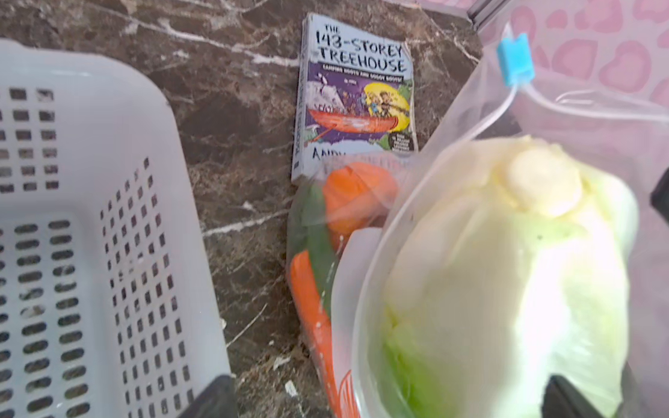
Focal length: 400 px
Operator: If I'm looking through this camera, how far away is the spot at column 308, row 263?
Robot: 0.32 m
Operator: How much distance separates the camera from the spot at column 375, row 68?
Robot: 0.45 m
Operator: What's the range from the camera to the spot at column 419, row 133?
Robot: 0.49 m
